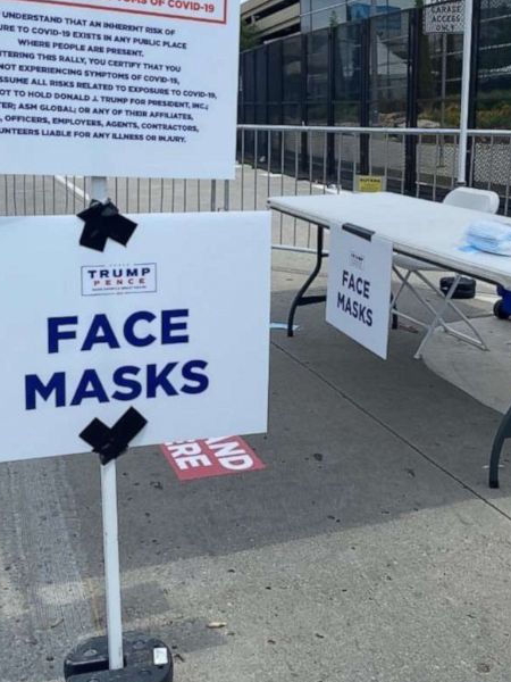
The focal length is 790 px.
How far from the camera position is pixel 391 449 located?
389cm

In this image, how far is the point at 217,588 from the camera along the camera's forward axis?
2.81 m

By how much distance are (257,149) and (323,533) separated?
24.5 feet

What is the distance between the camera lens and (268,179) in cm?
902

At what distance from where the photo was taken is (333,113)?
15203mm

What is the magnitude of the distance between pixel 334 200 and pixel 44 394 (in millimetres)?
4020

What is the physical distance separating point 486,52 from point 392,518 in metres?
7.98

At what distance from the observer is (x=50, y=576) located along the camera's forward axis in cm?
288

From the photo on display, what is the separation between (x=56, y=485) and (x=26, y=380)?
5.25 ft

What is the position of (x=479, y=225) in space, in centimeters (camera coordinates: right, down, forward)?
(110, -56, 384)

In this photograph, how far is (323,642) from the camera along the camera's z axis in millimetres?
2531

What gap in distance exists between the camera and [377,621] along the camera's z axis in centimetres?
263

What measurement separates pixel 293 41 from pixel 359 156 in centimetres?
644

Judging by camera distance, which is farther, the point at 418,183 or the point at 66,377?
the point at 418,183

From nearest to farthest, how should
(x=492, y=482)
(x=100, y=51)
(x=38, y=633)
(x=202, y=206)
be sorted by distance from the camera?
(x=100, y=51), (x=38, y=633), (x=492, y=482), (x=202, y=206)

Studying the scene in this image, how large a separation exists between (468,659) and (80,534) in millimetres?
1493

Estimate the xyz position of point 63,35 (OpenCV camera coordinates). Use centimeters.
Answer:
(-47, -73, 185)

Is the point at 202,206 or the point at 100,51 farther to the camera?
the point at 202,206

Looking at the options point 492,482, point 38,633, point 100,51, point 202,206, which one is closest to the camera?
point 100,51

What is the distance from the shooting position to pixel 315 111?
16541 mm

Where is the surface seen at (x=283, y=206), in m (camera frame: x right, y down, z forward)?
(0.20, -0.95, 5.55)

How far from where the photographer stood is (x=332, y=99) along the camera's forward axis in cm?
1513

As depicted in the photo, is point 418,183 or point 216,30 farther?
point 418,183
